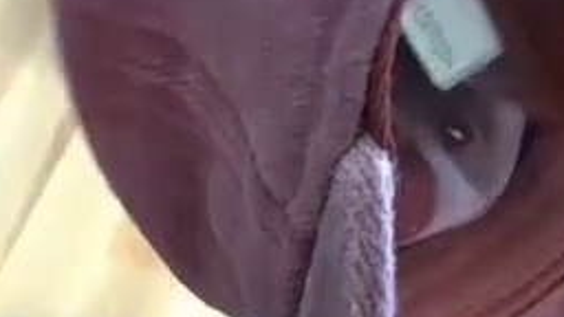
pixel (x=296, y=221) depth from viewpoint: 77 millimetres
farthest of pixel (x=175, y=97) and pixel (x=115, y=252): pixel (x=115, y=252)
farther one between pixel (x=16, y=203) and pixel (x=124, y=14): pixel (x=16, y=203)
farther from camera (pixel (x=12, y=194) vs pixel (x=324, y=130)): pixel (x=12, y=194)
